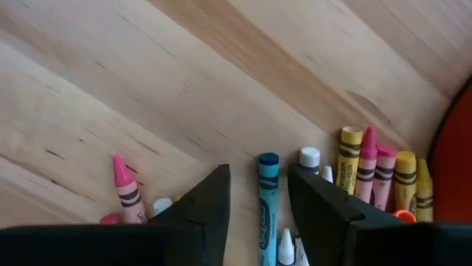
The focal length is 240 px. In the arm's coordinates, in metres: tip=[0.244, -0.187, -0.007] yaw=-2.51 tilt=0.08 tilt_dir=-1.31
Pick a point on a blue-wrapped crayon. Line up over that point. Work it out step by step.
Blue-wrapped crayon: pixel (267, 199)
Spot straight below the gripper: (263, 173)
Gap right in the picture ~ 0.002 m
Gap up in the picture ~ -0.013 m
Picture right, in the arm's axes = (cos(yaw), sin(yaw)) = (cos(-2.51), sin(-2.51)) = (-0.807, -0.590)
Picture up, in the arm's axes = (-sin(yaw), cos(yaw)) = (0.590, -0.807)
Move = gap right * picture right + gap up * picture up = 0.002 * (-0.807, -0.590) + (-0.013) * (0.590, -0.807) = (-0.009, 0.009) m
New position = tip + move = (0.244, -0.187) + (-0.009, 0.009) = (0.235, -0.178) m
Distance to move = sqrt((-0.009)**2 + 0.009**2) = 0.013 m
Lined up before the move (within 0.02 m)? 0.013 < 0.02, so yes
